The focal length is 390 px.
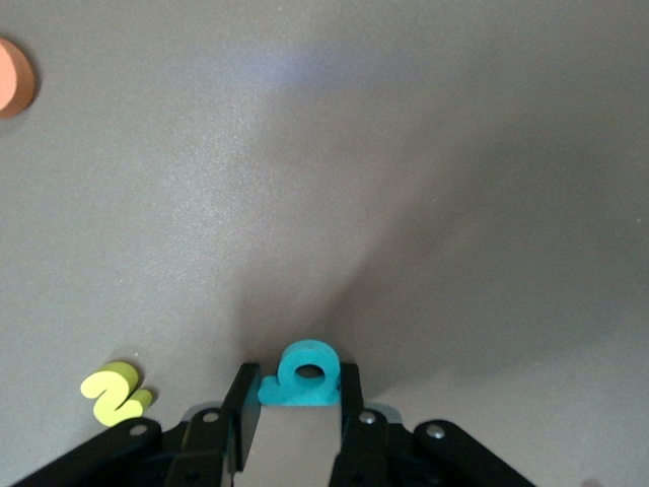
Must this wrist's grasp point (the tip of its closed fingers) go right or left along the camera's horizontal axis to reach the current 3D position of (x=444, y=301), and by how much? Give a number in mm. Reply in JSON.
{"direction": "right", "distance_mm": 55}

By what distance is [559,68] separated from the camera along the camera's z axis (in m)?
0.13

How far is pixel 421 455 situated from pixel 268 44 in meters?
0.14

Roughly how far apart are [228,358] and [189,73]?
0.350 feet

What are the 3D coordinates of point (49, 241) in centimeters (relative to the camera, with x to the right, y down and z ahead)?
(-10.6, -0.1, 14.8)

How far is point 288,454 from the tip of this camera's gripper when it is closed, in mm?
29

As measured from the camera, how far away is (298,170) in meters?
0.14

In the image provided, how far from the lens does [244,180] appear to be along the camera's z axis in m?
0.14

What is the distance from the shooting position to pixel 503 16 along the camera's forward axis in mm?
127

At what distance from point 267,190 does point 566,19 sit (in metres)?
0.11

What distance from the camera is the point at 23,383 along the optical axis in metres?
0.16

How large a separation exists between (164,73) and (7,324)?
11.8cm

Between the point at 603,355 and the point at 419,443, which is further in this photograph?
the point at 603,355

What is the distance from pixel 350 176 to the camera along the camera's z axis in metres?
0.14

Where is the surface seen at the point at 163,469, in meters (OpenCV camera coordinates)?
(-0.044, 0.060, 0.104)

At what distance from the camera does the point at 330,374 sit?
0.482 ft

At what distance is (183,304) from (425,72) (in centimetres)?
12.2

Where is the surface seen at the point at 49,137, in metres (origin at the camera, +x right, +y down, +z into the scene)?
(-0.100, -0.039, 0.140)

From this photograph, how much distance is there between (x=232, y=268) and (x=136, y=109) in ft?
0.22

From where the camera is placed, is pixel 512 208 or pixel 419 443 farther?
pixel 512 208

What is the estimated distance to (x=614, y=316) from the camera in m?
0.15

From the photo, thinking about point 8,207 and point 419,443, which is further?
point 8,207

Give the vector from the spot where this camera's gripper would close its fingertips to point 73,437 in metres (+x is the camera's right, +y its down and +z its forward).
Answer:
(-0.098, 0.023, 0.003)

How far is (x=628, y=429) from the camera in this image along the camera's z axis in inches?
6.19

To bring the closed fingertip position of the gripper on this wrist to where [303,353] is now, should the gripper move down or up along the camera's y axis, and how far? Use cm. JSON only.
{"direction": "up", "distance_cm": 1.9}
